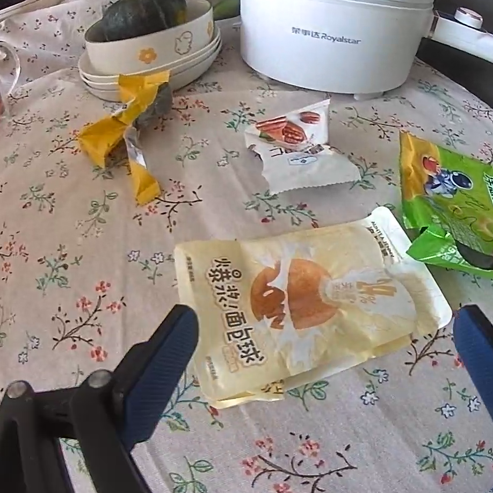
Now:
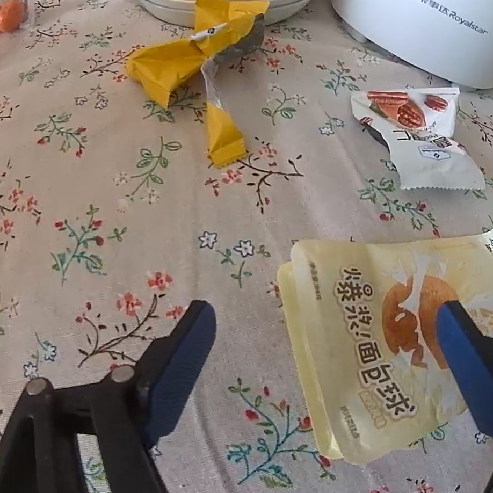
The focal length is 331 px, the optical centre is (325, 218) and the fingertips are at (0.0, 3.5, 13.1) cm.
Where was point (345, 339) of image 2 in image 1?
[213, 310]
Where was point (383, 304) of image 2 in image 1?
[252, 283]
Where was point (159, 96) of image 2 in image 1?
[99, 162]
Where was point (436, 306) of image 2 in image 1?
[307, 283]
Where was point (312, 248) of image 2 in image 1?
[189, 247]
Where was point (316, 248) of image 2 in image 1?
[192, 247]
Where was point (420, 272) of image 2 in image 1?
[287, 256]
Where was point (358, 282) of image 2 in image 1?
[227, 268]
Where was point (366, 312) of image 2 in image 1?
[234, 289]
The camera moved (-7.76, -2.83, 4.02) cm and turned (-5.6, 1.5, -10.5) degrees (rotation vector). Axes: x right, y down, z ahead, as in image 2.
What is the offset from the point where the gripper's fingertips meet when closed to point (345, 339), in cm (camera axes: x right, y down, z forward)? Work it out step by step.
Same point in image 1: (213, 310)
Lens distortion: large, but it mostly cancels out here
Without the rotation = (213, 310) rotated by (5.6, -1.5, 10.5) degrees = (194, 255)
Disparity in x = 194 - 345 = -151 px
Pixels from centre = 194 - 325 = -131 px
Depth = (focal length * move right - pixels from centre * move ahead) / disparity = (331 * (-7.76) - (-131) * 4.02) / (-151) = (-2568.56 - (-526.62)) / (-151) = -2041.94 / (-151) = 13.5 cm
Right of the camera: about 0.9 cm
Down from the camera: about 5.2 cm
From the fingertips = (right, down, depth) - fingertips = (0.9, 5.2, 13.5) - (0.0, 3.5, 13.1) = (0.9, 1.7, 0.4) cm
Is that point where the fingertips would close? maybe
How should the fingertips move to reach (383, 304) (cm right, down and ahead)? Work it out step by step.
Same point in image 1: (252, 283)
Lens distortion: small
Without the rotation = (252, 283) rotated by (5.6, -1.5, 10.5) degrees = (236, 235)
Disparity in x = 236 - 383 = -147 px
Pixels from centre = 236 - 325 = -89 px
Depth = (focal length * move right - pixels from centre * move ahead) / disparity = (331 * (-7.76) - (-89) * 4.02) / (-147) = (-2568.56 - (-357.78)) / (-147) = -2210.78 / (-147) = 15.0 cm
Right of the camera = (x - centre x) * depth / focal length = (383 - 325) * 15.0 / 331 = 2.6 cm
Down from the camera = (y - centre y) * depth / focal length = (304 - 218) * 15.0 / 331 = 3.9 cm
From the fingertips = (right, down, depth) - fingertips = (2.6, 3.9, 15.0) - (0.0, 3.5, 13.1) = (2.6, 0.4, 1.9) cm
Is that point where the fingertips would close? no
